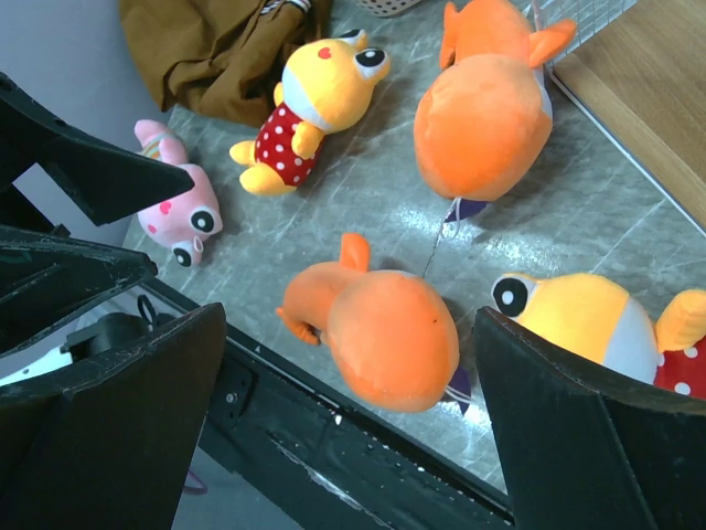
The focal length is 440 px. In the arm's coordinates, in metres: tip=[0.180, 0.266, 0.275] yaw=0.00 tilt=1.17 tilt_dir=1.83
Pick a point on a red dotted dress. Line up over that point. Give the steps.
Red dotted dress: pixel (273, 142)
Spot straight below the gripper: (517, 344)
Gap right in the picture ≈ -0.223 m
Gap up in the picture ≈ 0.214 m
Picture right, in the arm's axes = (cos(yaw), sin(yaw)) = (cos(0.00), sin(0.00)) = (1.000, 0.000)
Picture up, in the arm's axes = (-sin(yaw), cos(yaw)) = (0.000, 1.000)
Move = gap right × picture right + gap up × picture up = -0.223 × (1.000, 0.000) + 0.214 × (0.000, 1.000) = (-0.223, 0.214) m
Target = tip + move = (0.180, 0.266) + (-0.223, 0.214) = (-0.043, 0.480) m
Length of the move = √((-0.223)² + 0.214²) = 0.309 m
Lined up to begin with (within 0.02 m)? 0.309 ≥ 0.02, so no
